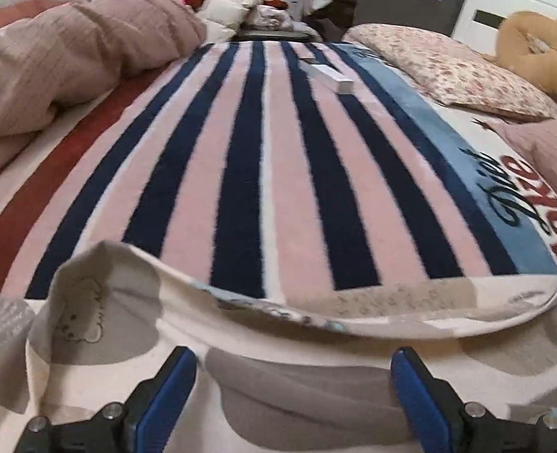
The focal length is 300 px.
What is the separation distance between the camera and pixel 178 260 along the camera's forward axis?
17.8 centimetres

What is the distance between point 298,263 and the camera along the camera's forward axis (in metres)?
0.180

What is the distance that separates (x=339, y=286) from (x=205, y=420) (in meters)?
0.105

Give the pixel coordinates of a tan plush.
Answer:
(537, 51)

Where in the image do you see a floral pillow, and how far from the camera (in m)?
(445,66), 0.451 m

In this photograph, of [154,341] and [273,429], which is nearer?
[273,429]

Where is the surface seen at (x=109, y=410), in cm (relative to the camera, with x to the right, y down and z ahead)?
(-5.1, 5.1, 6.3)

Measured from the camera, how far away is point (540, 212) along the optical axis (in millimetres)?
239

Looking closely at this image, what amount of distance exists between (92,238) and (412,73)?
629mm

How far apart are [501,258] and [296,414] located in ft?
0.661

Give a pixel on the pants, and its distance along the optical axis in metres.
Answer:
(306,408), 0.109 metres

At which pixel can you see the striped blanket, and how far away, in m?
[248, 162], 0.262 m

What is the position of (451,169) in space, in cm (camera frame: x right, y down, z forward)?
(18.6, -6.8, 27.9)

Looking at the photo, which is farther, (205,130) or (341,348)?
(205,130)

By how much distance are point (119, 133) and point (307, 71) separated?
1.158ft

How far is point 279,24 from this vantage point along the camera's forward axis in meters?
1.283

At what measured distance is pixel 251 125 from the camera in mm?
319

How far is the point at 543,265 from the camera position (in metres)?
0.185

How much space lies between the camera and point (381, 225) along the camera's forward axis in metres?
0.209

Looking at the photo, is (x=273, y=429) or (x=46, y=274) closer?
(x=273, y=429)

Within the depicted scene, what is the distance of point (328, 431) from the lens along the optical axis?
102 mm

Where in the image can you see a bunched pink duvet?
[31,71]
